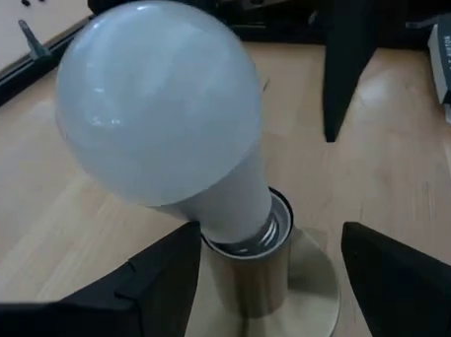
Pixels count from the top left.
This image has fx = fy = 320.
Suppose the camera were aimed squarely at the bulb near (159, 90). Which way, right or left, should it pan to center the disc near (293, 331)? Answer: Right
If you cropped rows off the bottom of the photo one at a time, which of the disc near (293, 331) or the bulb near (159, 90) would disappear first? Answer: The disc
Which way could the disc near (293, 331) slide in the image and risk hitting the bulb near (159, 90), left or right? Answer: Left
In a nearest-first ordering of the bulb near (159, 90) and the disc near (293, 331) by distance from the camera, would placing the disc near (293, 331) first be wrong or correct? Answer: Wrong
